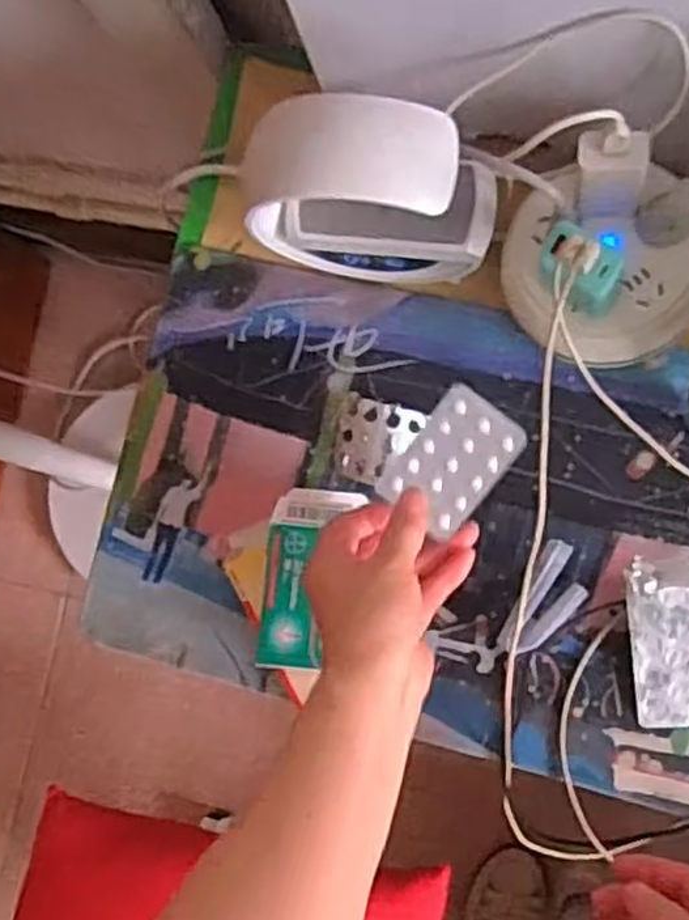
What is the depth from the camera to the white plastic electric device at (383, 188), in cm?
54.8
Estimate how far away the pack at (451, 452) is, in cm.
52.9
